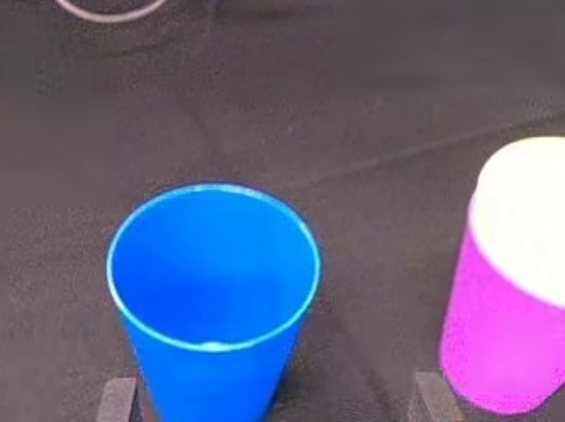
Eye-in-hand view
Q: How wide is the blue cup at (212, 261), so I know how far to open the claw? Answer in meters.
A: Maybe 0.059 meters.
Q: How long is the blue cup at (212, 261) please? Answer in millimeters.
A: 83 millimeters or so.
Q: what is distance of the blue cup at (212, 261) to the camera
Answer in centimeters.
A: Somewhere near 24.4 centimeters.
